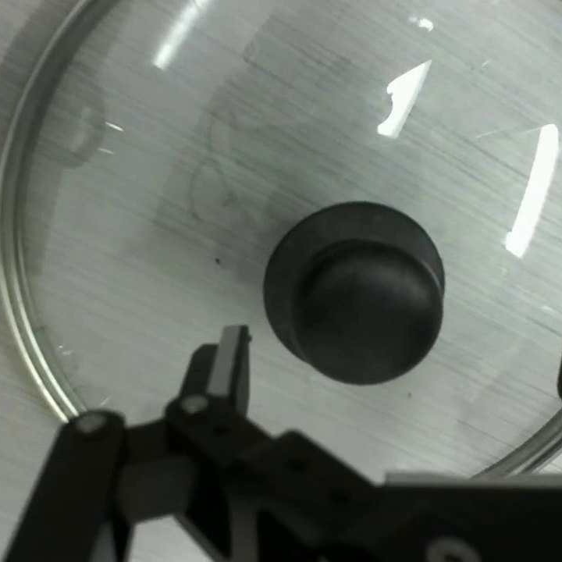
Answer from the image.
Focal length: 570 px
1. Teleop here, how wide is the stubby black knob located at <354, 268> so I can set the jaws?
Just about 5.8 cm.
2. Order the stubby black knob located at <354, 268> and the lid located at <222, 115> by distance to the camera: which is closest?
That's the stubby black knob.
